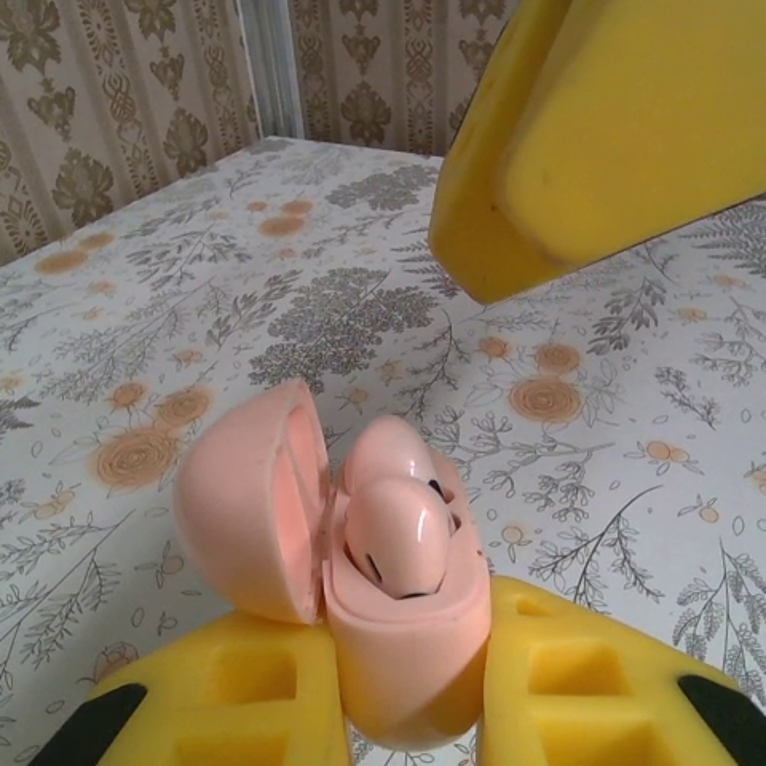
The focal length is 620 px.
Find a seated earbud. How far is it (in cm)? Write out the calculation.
Location: (396, 527)
Opposite edges: (398, 477), (398, 597)
Apparent size = 597 - 477 = 120 px
Actual size ~ 1.4 cm
Distance from the camera = focal length * actual size / apparent size = 620 * 1.4 / 120 = 7.2 cm
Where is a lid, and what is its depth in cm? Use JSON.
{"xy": [254, 474], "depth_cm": 6.9}
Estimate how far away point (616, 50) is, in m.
0.063
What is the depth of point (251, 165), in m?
0.671
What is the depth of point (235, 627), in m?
0.073
